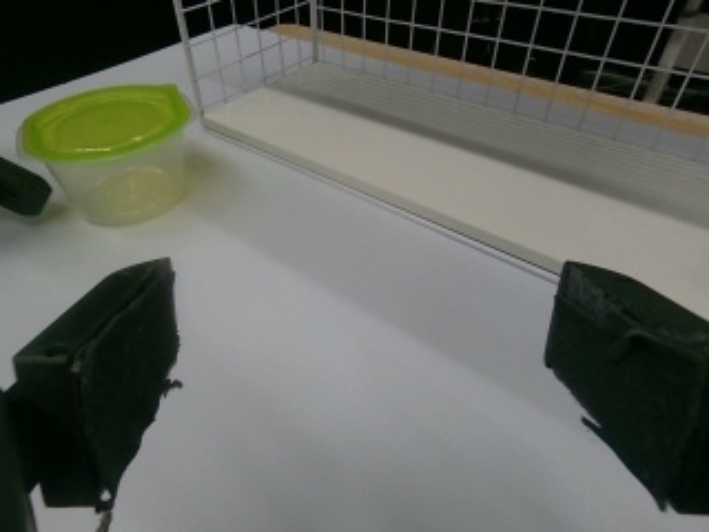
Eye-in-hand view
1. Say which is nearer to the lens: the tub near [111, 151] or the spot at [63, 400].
The spot at [63, 400]
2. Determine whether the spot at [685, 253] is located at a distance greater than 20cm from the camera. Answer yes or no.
Yes
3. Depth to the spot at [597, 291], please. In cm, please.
8.2cm
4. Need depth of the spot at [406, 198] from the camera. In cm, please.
31.8cm
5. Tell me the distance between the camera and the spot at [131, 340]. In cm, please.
7.4cm
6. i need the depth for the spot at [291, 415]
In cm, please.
21.5cm
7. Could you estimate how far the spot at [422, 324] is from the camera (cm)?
25.6cm
